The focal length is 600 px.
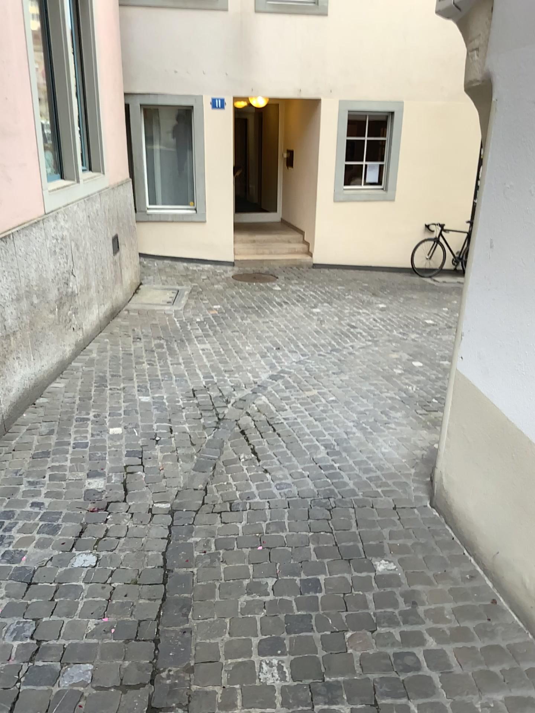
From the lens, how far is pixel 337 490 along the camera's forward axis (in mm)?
3111

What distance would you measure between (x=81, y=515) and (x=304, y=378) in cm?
242

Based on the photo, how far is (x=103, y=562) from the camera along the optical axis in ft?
8.20

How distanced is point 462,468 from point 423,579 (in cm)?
53

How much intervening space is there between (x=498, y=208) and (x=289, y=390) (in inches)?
100

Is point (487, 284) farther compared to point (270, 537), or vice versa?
point (270, 537)

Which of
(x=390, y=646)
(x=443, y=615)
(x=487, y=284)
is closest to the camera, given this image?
(x=390, y=646)

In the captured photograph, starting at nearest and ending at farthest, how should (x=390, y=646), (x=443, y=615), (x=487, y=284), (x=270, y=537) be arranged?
(x=390, y=646) < (x=443, y=615) < (x=487, y=284) < (x=270, y=537)

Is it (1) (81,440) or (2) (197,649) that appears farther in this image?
(1) (81,440)

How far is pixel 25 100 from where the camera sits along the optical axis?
12.6 feet

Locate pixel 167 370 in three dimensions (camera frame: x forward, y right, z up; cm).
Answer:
(493, -82, -18)

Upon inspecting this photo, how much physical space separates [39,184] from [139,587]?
2956mm

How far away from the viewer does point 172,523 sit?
9.23 feet

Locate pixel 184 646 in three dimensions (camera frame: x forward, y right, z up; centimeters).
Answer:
(207, -29, -103)

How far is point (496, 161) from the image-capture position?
7.71 feet

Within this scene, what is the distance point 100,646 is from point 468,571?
1.45 metres

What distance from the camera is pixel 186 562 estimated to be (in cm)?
252

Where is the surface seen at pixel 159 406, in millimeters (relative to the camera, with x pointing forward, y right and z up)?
(4227, -761, -411)

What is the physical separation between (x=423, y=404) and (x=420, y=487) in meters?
1.39

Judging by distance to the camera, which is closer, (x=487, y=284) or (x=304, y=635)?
(x=304, y=635)

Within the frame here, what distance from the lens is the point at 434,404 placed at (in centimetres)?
447

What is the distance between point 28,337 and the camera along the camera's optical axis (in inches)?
156

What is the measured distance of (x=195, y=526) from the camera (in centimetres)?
280
